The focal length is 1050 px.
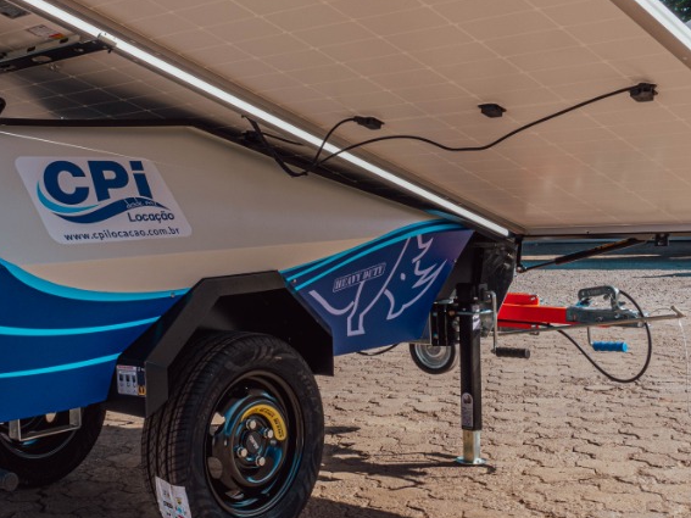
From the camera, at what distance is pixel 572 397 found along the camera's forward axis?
6838mm

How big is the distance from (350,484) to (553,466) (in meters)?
1.00

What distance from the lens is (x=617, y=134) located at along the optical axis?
4.01 m

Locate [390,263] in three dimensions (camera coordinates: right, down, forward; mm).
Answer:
(197, 19, 4824)

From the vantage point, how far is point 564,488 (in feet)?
16.1

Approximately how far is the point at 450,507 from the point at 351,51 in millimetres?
2142

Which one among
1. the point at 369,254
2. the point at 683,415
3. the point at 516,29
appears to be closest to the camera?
the point at 516,29

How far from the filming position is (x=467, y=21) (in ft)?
10.5

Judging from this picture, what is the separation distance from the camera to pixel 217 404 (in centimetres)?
382

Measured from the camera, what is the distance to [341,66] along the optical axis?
143 inches

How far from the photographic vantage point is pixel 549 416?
6.33 metres

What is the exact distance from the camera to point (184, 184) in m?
4.00

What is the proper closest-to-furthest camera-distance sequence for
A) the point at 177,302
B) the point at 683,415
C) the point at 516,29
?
the point at 516,29 < the point at 177,302 < the point at 683,415

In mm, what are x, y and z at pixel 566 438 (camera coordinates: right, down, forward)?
(1145, 937, 5811)

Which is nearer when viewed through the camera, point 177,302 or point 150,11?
point 150,11

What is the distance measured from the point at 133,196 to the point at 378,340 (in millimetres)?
1508

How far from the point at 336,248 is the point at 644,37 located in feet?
5.62

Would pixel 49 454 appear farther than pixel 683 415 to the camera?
No

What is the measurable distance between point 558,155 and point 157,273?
1.68 m

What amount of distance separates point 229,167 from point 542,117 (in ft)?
4.03

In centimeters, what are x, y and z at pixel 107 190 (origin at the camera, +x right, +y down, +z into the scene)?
(-85, -24, 369)

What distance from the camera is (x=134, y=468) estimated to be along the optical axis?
5399 millimetres
